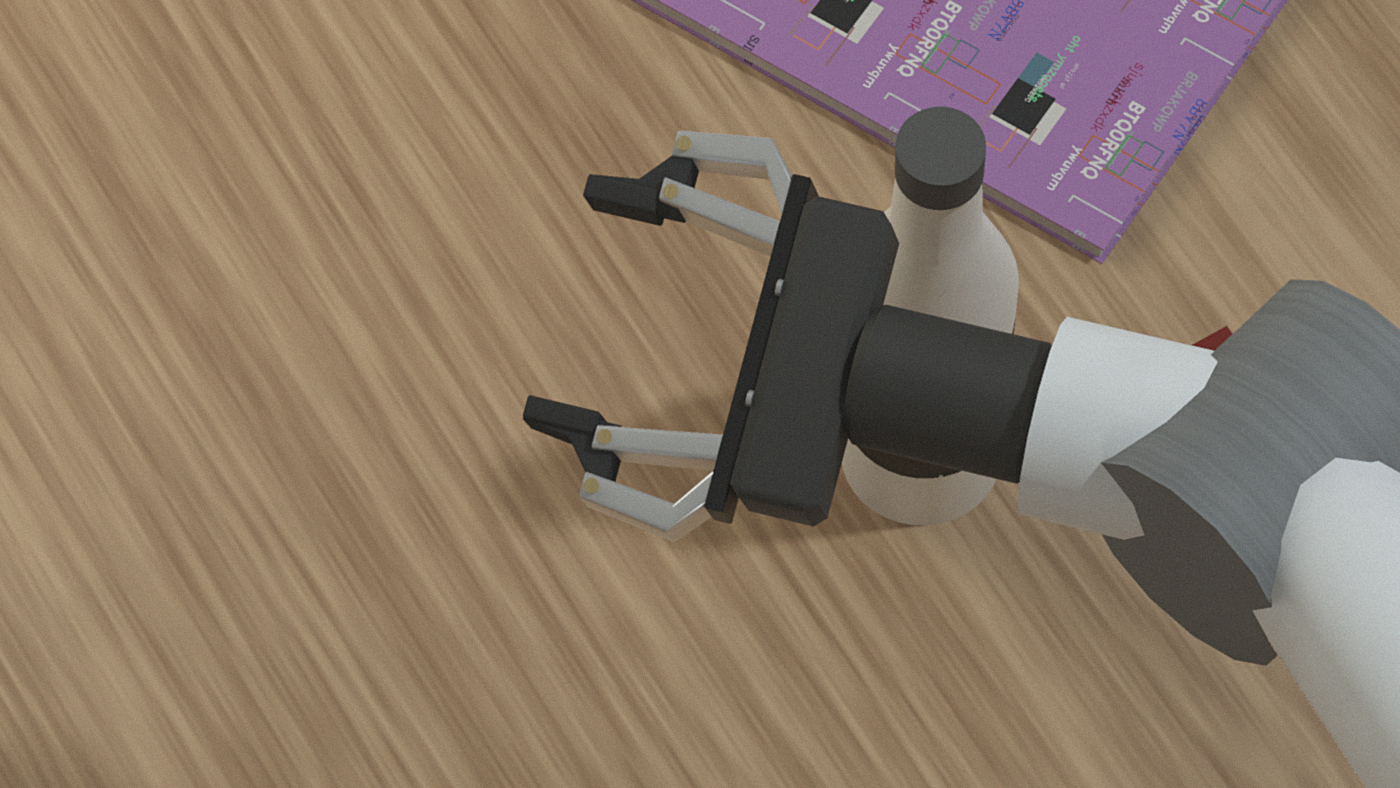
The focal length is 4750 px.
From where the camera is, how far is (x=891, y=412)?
54.05 inches

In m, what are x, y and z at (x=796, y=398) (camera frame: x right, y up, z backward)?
(0.028, -0.001, -1.379)

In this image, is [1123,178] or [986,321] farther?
[1123,178]

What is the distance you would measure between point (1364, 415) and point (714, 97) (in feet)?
1.804

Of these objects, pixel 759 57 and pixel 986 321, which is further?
pixel 759 57

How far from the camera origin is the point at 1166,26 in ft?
6.048

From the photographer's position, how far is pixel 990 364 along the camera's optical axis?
136.9 centimetres

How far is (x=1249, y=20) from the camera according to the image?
72.61 inches

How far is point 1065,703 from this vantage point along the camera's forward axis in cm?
172.9

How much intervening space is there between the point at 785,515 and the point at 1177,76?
1.626 ft

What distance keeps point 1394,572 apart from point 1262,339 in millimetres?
86

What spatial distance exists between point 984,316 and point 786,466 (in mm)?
272

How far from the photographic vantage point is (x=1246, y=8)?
1847mm

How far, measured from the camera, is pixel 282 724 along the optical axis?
172.9 cm

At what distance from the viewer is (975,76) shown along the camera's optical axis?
1.835 meters

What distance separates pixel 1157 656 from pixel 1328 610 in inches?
16.78

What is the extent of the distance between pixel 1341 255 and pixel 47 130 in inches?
19.74

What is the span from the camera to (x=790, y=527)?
176.2 centimetres

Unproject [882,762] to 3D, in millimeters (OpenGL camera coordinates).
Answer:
(66, -133, -1719)

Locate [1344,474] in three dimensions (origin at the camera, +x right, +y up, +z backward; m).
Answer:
(0.181, -0.023, -1.333)
